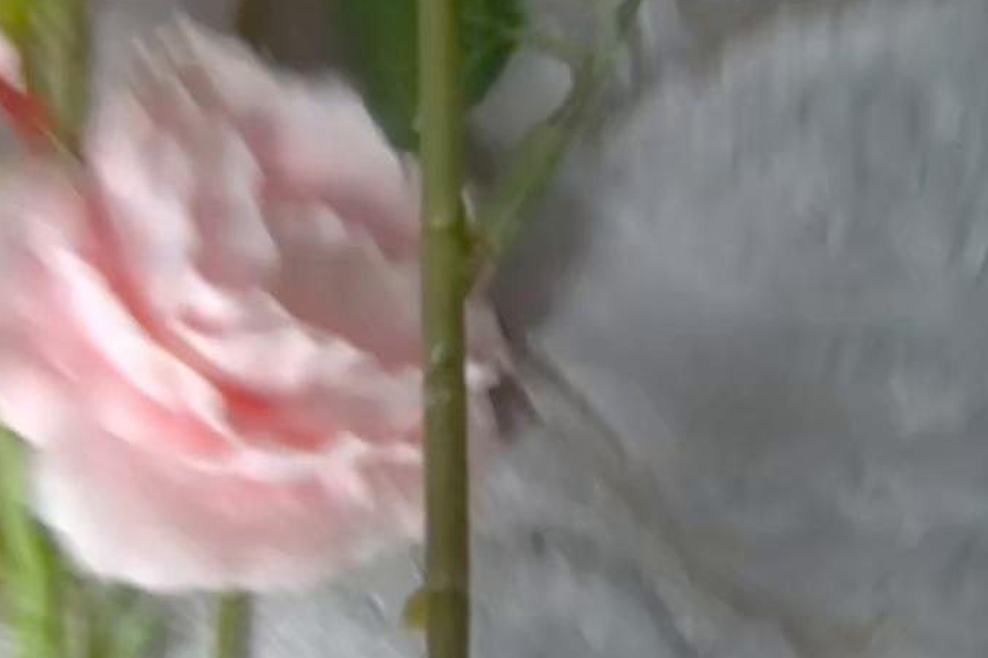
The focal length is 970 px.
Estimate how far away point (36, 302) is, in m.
0.116
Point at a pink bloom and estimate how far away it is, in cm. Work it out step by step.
Pixel: (186, 289)
Opposite edges: (181, 34), (181, 589)
Apparent span = 589 − 34 = 555 px
Real span ≈ 6.6 cm
Distance from the camera = focal length × real span ÷ apparent span = 970 × 6.6 ÷ 555 = 11.5 cm
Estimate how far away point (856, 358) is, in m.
0.141
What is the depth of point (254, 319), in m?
0.115
